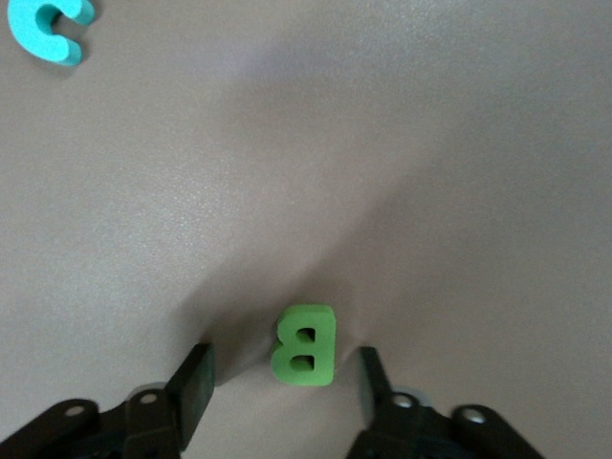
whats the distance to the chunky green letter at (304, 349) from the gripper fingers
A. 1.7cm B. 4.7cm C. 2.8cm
C
